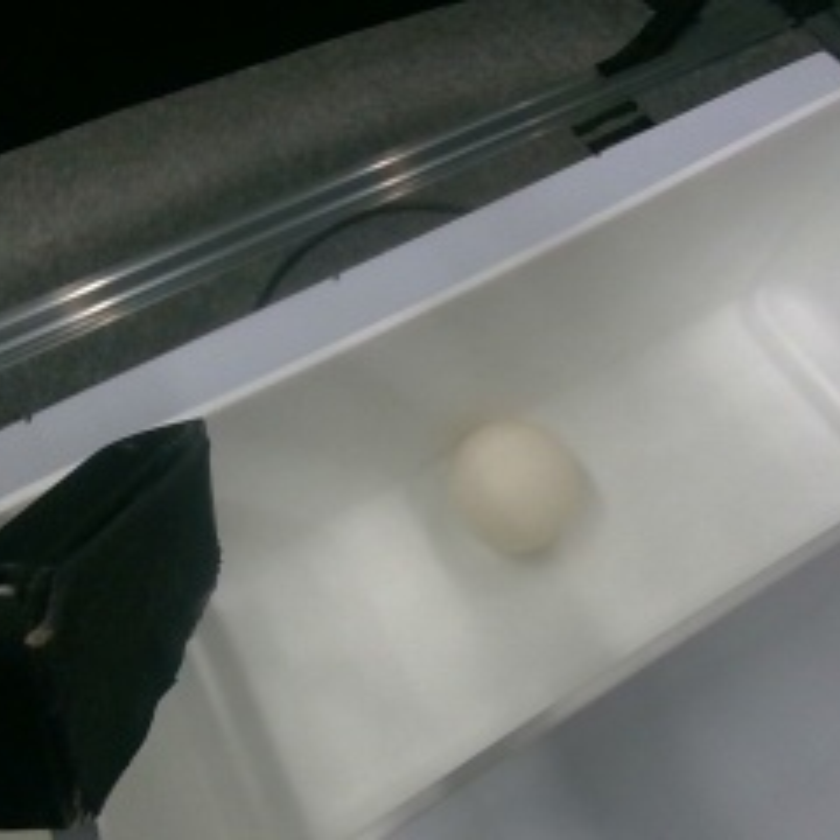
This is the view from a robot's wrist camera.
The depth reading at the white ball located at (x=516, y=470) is 255 mm.
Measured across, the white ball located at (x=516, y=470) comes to 43 mm.
